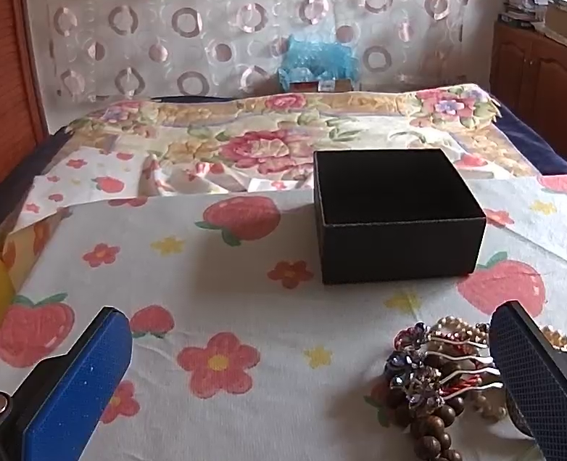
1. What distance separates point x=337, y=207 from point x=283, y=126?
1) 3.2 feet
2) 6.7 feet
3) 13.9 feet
1) 3.2 feet
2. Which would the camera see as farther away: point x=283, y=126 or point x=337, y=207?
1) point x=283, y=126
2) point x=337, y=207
1) point x=283, y=126
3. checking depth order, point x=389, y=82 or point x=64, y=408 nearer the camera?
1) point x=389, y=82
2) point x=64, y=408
2) point x=64, y=408
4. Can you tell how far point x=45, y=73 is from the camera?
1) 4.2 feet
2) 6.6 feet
2) 6.6 feet
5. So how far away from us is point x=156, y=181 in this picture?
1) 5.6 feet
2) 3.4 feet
2) 3.4 feet
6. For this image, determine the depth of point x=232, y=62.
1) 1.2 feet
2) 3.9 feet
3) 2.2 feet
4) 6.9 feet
4) 6.9 feet
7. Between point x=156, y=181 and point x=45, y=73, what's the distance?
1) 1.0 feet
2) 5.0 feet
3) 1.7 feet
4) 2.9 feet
2) 5.0 feet
